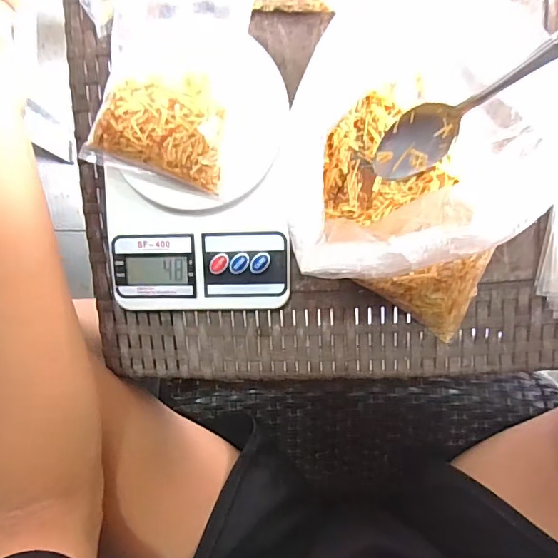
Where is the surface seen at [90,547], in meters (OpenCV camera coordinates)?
(-0.120, 0.171, 0.275)

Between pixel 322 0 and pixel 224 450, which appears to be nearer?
pixel 322 0

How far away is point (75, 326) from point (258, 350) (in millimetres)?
135

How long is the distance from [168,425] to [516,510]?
11.86 inches

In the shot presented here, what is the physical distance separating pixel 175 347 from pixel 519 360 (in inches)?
9.98

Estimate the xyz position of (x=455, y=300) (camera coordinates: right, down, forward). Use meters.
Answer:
(0.116, 0.016, 0.327)

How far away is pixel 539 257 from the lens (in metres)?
0.350

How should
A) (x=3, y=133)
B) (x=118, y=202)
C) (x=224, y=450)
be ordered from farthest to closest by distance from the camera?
(x=224, y=450) → (x=118, y=202) → (x=3, y=133)

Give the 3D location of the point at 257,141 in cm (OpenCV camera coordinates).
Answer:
(-1.5, -8.7, 32.6)

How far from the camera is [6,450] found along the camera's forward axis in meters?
0.247

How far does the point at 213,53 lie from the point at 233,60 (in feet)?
0.043

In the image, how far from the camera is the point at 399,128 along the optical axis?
13.02 inches

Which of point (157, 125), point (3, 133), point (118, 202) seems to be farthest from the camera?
point (118, 202)

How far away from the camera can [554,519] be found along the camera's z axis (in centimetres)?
37.0

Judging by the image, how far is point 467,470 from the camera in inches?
17.19

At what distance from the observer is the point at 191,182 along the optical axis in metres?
0.307

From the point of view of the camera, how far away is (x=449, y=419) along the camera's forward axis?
18.68 inches

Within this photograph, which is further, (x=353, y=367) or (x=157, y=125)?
(x=353, y=367)

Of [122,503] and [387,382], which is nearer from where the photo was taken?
[122,503]

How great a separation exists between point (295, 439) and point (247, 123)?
311 millimetres

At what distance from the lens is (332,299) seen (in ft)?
1.174

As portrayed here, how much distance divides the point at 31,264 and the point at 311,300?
19.2 cm

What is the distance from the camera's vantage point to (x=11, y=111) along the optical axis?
247 mm
